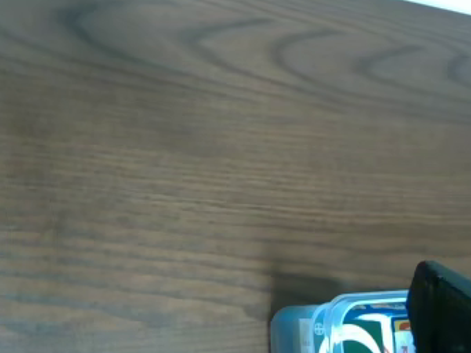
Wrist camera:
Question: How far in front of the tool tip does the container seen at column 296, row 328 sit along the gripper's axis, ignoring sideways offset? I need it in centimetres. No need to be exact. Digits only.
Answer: 15

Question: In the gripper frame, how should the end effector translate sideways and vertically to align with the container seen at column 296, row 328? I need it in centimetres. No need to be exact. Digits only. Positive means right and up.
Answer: +8, -20

